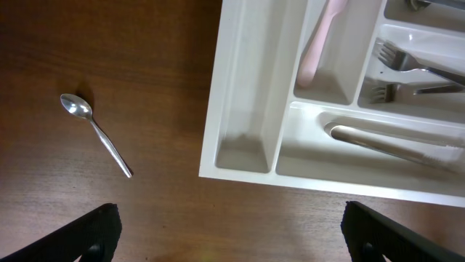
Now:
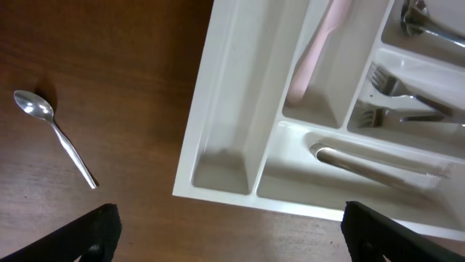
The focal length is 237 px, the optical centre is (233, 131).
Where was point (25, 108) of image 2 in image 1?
[70, 109]
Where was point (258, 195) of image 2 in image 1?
[277, 173]
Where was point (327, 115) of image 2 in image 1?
[337, 94]
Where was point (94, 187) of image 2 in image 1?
[129, 176]
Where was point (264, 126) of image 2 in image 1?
[278, 108]
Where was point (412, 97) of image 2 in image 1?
[424, 70]
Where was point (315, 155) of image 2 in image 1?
[330, 133]
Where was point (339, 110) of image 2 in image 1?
[348, 87]
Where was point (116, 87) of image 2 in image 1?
[143, 85]
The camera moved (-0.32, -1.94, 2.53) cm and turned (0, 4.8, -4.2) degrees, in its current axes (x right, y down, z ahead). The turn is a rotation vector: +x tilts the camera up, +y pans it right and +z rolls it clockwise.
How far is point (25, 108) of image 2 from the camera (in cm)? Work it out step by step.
Same point in image 1: (70, 109)
Lens distortion: small
Without the rotation = (70, 109) rotated by (0, -4.8, 4.2) degrees = (41, 94)
Shift in x = 41 - 25 = 16 px
Pixels from centre = 41 - 233 = -192 px
Depth = (focal length * move right - pixels from centre * move ahead) / shift = (237 * (-0.32) - (-192) * 2.53) / 16 = (-75.84 - (-485.76)) / 16 = 409.92 / 16 = 25.6 cm
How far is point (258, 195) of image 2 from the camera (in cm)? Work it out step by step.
Same point in image 1: (277, 173)
Lens distortion: small
Without the rotation = (277, 173) rotated by (0, -4.8, 4.2) degrees = (254, 175)
Shift in y = 175 - 195 = -20 px
Pixels from centre = 175 - 131 = 44 px
Depth = (focal length * move down - pixels from centre * move ahead) / shift = (237 * (-1.94) - 44 * 2.53) / (-20) = (-459.78 - 111.32) / (-20) = -571.1 / (-20) = 28.6 cm
